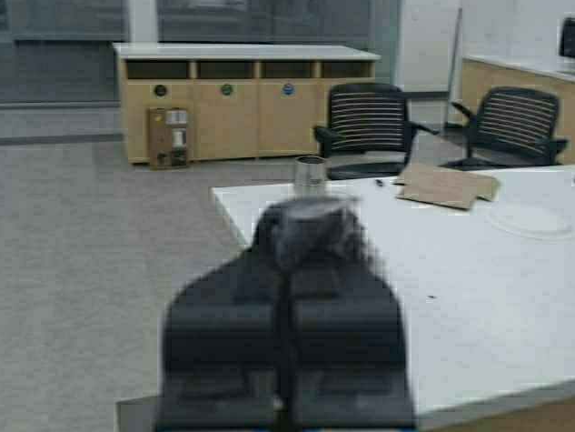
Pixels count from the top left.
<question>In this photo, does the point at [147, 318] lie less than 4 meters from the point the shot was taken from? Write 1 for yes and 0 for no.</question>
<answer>1</answer>
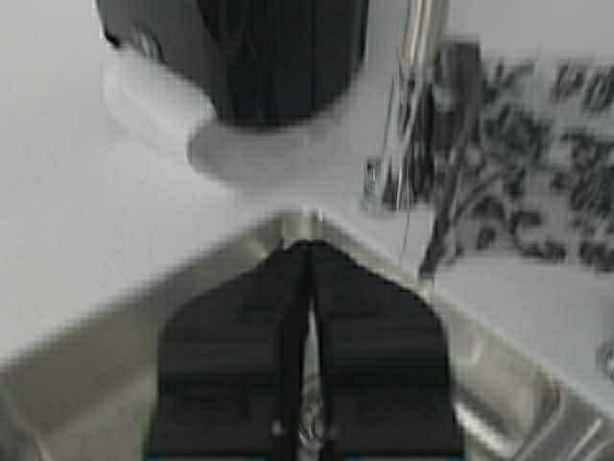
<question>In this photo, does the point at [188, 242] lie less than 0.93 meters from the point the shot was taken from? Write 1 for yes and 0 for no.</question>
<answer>1</answer>
